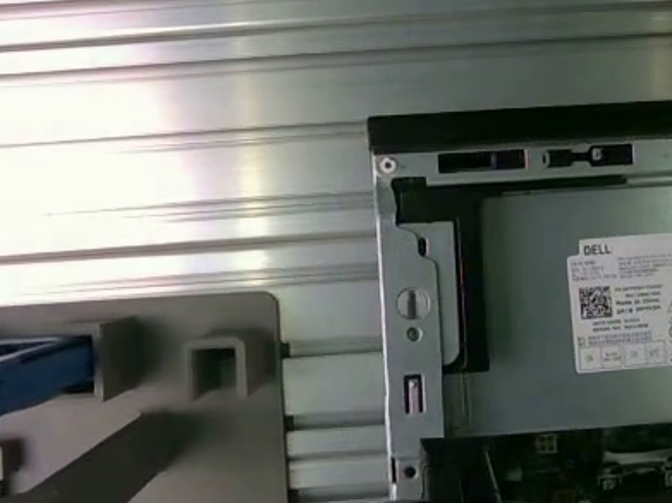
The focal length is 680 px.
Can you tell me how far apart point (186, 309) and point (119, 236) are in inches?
2.21

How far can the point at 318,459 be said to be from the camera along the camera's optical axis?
379mm

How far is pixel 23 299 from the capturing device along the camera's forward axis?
39.2 cm

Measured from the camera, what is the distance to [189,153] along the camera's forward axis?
0.384 m

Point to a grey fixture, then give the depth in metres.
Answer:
(181, 479), 0.380 metres

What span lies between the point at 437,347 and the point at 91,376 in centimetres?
20.8

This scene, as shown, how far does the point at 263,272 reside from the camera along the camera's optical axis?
1.250 ft

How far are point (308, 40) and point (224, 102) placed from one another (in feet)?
0.191

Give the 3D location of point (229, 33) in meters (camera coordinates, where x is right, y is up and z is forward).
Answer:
(-0.059, 0.122, 0.381)

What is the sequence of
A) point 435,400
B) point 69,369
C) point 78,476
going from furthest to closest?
point 69,369 → point 78,476 → point 435,400

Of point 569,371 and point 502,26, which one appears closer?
point 569,371

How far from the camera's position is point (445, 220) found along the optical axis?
0.203 metres

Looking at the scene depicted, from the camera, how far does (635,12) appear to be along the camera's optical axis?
36.3 centimetres

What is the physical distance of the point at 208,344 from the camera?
337 millimetres

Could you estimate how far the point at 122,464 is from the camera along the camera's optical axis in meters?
0.319

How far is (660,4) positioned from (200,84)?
264 millimetres

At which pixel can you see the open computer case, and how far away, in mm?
(404,308), 202 mm

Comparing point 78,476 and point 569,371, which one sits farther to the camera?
point 78,476

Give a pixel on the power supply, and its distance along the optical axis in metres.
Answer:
(662, 308), 0.209 metres

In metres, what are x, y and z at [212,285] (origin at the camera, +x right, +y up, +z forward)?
(-0.067, -0.019, 0.384)
